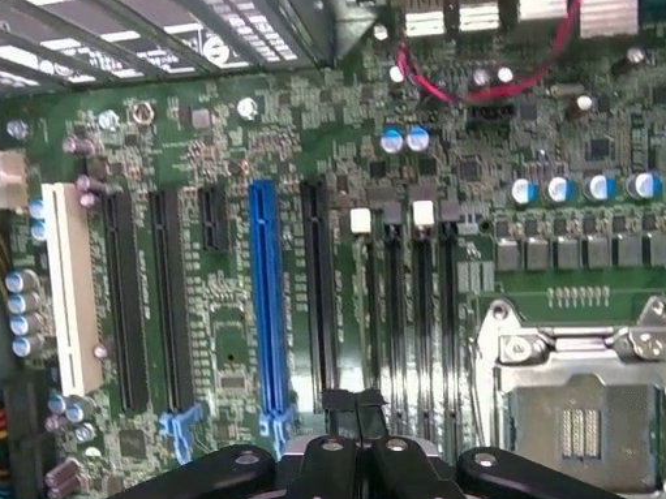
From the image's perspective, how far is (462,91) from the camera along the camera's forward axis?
188 mm

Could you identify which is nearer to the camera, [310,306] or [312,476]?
[312,476]

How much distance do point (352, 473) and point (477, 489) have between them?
24 millimetres

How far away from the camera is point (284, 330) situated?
0.206 m

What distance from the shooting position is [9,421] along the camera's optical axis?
204mm

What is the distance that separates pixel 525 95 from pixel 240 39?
10.3cm

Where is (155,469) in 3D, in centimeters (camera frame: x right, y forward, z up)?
(-7.7, 22.1, -9.6)

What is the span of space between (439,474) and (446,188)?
11.7 centimetres

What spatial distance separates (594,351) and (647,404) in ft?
0.095

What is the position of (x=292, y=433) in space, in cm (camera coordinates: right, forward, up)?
(-1.6, 20.9, -7.5)

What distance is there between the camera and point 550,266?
0.188m

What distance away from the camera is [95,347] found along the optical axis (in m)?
0.208

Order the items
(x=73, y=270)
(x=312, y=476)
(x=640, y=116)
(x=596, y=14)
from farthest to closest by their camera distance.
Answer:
(x=73, y=270), (x=640, y=116), (x=596, y=14), (x=312, y=476)

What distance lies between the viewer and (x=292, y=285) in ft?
0.672

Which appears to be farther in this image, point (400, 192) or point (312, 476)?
point (400, 192)

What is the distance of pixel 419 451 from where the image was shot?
0.107 meters

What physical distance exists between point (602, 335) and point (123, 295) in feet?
0.612

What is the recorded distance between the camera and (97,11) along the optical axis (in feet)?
0.436

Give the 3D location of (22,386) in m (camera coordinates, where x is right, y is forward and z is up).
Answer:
(-0.128, 0.210, -0.057)

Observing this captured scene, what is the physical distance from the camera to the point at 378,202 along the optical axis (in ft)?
0.630

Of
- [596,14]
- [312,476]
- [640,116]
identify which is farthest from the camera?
[640,116]

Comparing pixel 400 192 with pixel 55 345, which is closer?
pixel 400 192

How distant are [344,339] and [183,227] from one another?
8.0 centimetres
